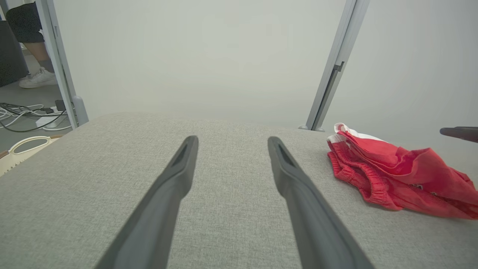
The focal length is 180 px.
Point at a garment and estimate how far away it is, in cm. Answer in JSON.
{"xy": [391, 168], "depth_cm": 23.1}
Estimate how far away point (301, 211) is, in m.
0.064
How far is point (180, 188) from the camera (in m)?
0.077
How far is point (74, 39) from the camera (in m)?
0.663
